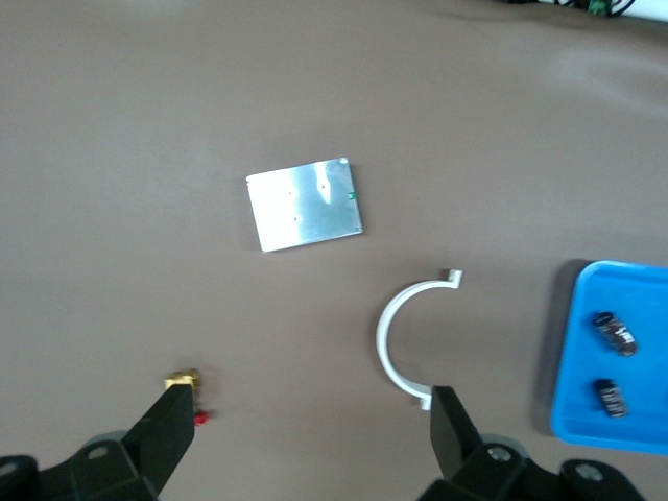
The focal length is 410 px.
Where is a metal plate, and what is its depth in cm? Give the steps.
Location: (305, 204)
Endpoints: (253, 215), (356, 194)
Size in pixels = sqrt((356 - 253)**2 + (215 - 194)**2) = 105 px
True size ~ 13.3 cm
Depth = focal length * true size / size in pixels = 410 * 13.3 / 105 = 51.9 cm
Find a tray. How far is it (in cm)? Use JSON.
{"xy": [579, 351], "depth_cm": 58.4}
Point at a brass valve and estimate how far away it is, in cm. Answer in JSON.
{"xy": [184, 376], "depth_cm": 54.9}
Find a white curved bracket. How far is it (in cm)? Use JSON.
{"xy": [383, 339], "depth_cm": 55.1}
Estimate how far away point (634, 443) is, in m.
0.571
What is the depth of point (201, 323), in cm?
56.2
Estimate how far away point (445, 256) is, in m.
0.569
